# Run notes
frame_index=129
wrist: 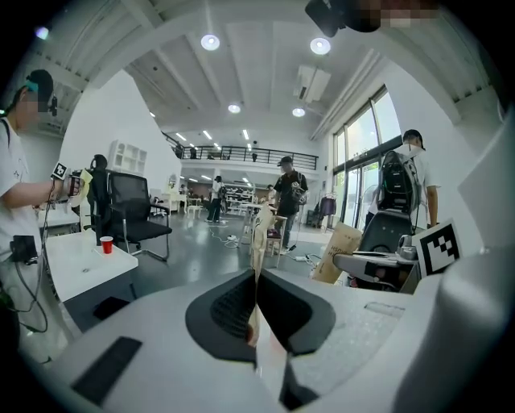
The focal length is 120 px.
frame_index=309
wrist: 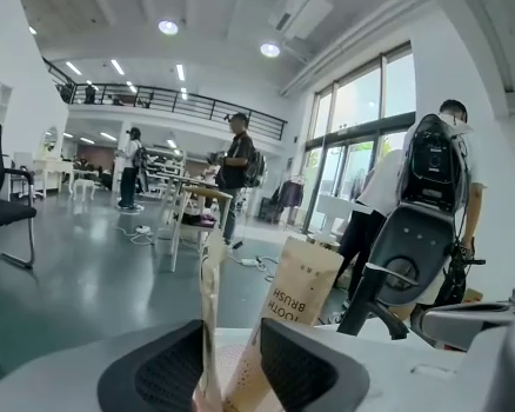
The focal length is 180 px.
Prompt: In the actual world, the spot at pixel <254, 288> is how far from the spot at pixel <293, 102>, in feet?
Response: 21.2 feet or so.

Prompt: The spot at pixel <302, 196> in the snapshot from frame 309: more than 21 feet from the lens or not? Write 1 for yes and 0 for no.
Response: 0

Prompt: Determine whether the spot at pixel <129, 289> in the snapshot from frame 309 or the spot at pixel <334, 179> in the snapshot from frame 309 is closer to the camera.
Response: Looks like the spot at pixel <129, 289> in the snapshot from frame 309.

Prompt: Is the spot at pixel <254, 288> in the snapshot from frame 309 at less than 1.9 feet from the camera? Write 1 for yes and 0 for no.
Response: 0

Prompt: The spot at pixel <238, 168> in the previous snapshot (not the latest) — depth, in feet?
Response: I'd estimate 19.2 feet.

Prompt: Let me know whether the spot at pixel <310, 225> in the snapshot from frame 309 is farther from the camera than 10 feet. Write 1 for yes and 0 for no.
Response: 1

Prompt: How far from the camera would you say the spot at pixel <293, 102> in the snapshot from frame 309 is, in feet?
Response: About 19.6 feet from the camera.

